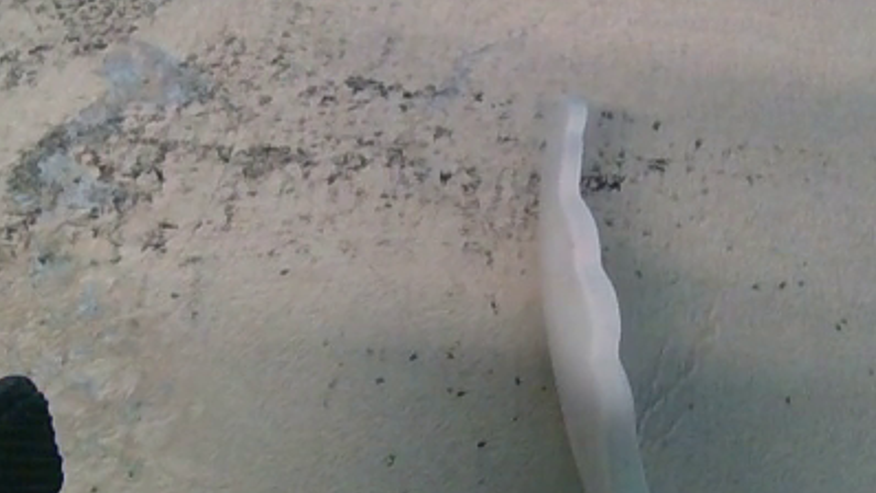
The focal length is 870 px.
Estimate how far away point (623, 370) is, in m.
0.184
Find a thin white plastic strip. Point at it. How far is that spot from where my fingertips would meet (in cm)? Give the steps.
Where the fingertips would meet: pixel (471, 418), depth ≈ 9.6 cm
Thin white plastic strip: pixel (579, 285), depth ≈ 19.6 cm
Ahead = object depth - fingertip depth = 19.6 - 9.6 = 10.0 cm
Right of the fingertips ≈ 2.6 cm
Down from the fingertips ≈ 0.4 cm
Straight-line distance = sqrt(ahead^2 + right^2 + down^2) = sqrt(10.0^2 + 2.6^2 + 0.4^2) = 10.3 cm
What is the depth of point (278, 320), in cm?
18.6
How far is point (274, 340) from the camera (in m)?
0.183
